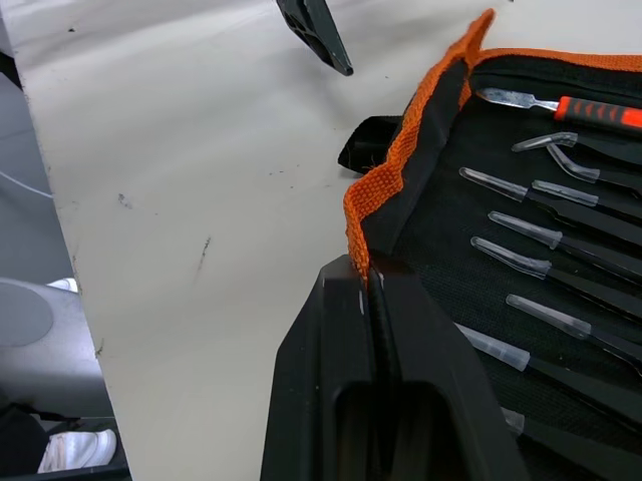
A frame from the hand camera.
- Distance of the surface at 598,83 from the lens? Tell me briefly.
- Roughly 0.17 m.
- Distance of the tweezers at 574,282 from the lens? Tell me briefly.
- Roughly 0.13 m.
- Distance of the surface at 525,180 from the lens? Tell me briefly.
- Roughly 0.16 m.
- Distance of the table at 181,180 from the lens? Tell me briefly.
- Roughly 0.17 m.
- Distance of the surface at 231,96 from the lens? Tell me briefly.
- Roughly 0.21 m.
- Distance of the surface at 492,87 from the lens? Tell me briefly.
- Roughly 0.18 m.
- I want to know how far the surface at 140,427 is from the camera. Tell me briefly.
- The camera is 0.11 m from the surface at 140,427.
